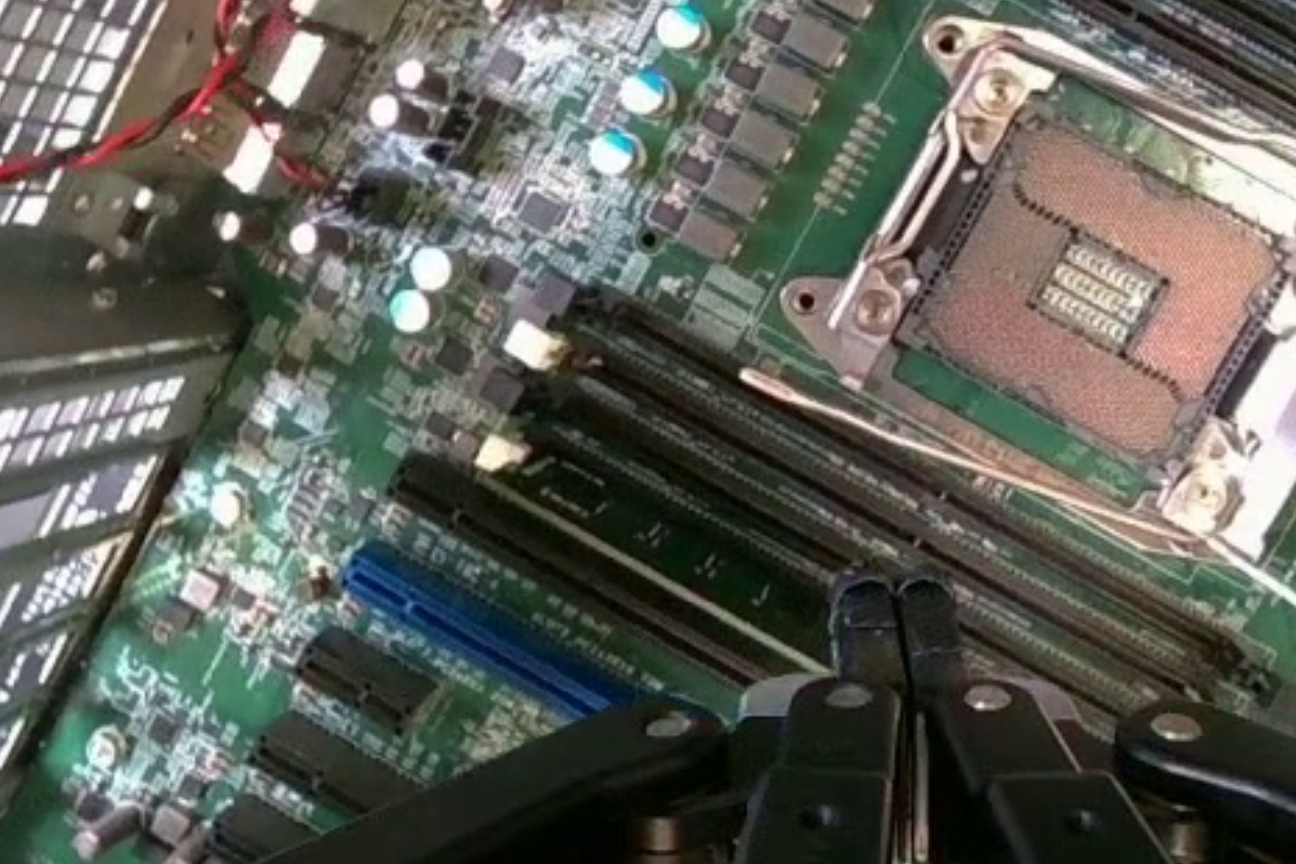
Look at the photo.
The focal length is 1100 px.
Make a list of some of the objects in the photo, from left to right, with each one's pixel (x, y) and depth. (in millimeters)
- black expansion slot: [338, 776]; 214 mm
- black expansion slot: [386, 689]; 211 mm
- black RAM slot: [427, 486]; 208 mm
- blue expansion slot: [447, 614]; 209 mm
- black RAM slot: [614, 321]; 206 mm
- black expansion slot: [620, 330]; 208 mm
- black RAM slot: [648, 419]; 213 mm
- black RAM slot: [1105, 692]; 206 mm

